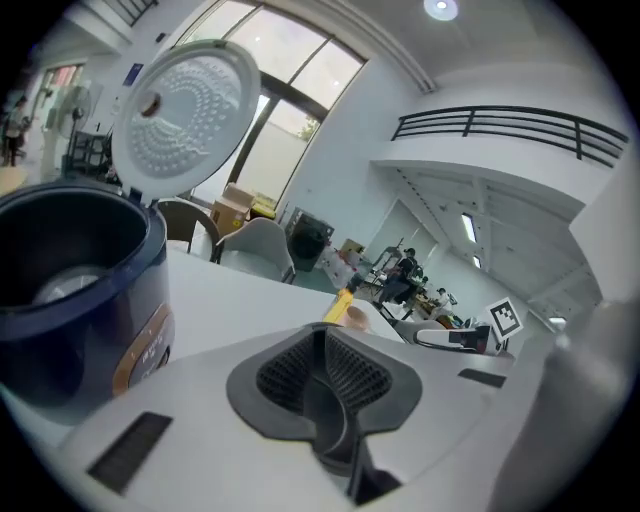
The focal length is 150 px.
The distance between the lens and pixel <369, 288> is 16.6 feet.
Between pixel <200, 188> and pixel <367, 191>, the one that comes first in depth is pixel <200, 188>.
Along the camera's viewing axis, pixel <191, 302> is 1.0 feet out.
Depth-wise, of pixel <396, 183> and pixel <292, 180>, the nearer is pixel <292, 180>.
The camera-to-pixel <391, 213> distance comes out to 13.8 feet.
